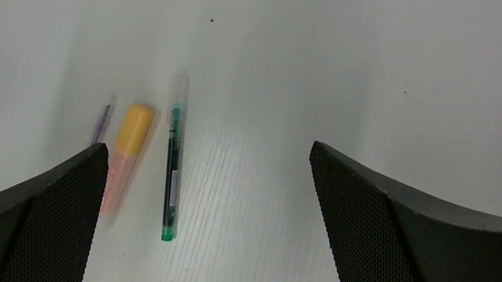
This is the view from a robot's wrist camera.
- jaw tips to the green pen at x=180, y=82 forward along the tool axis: 5.5 inches
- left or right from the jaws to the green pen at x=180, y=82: left
